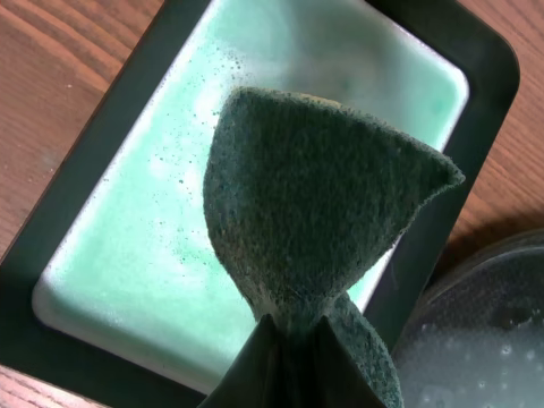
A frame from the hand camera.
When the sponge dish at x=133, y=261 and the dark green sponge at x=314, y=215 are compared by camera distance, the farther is the sponge dish.
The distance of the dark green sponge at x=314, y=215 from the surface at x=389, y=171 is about 2.2 cm.
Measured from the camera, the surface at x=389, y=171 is 8.9 cm away.
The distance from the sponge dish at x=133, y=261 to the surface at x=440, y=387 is 21.0 cm.
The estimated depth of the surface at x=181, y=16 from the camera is 20.7 cm.
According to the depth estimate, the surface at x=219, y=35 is 21.5 cm from the camera.
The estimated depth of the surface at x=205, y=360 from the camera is 21.4 cm.
